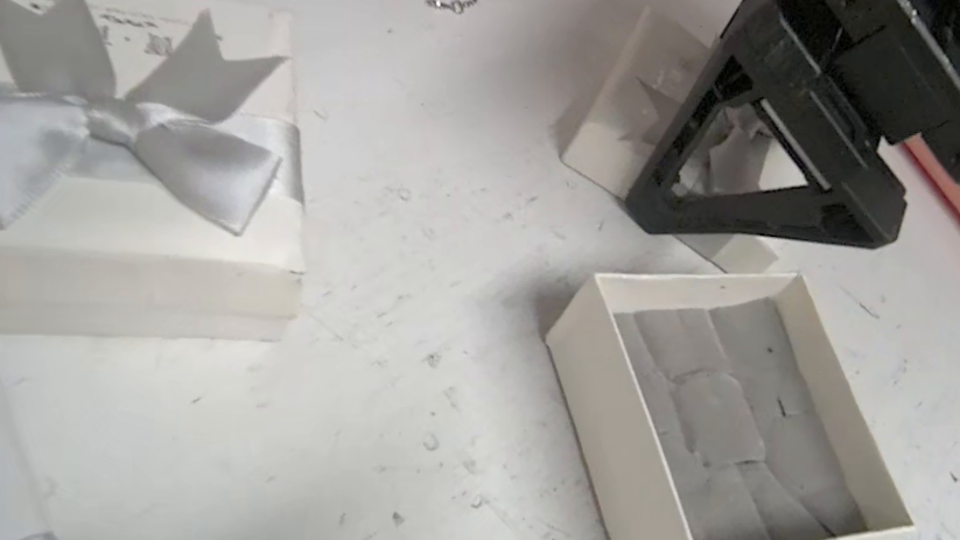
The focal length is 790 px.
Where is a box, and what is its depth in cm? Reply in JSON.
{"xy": [696, 423], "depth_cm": 20.2}
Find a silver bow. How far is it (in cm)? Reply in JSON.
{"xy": [5, 152], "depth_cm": 14.8}
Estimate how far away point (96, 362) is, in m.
0.18
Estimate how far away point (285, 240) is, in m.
0.17
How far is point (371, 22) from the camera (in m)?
0.26
